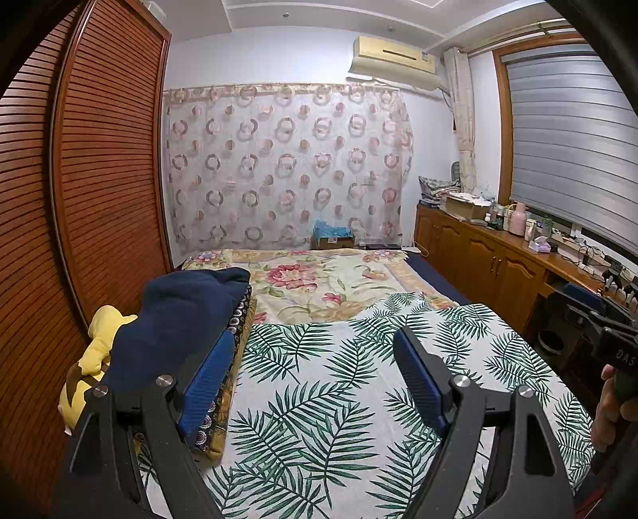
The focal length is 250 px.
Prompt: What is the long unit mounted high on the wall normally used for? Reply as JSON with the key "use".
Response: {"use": "cooling the room"}

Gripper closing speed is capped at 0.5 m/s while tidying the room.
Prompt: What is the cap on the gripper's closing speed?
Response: The gripper's closing speed is capped at 0.5 m/s.

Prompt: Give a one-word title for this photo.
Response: Bedroom

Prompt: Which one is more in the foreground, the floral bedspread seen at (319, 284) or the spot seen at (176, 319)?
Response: the spot seen at (176, 319)

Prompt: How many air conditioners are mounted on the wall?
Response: Just one

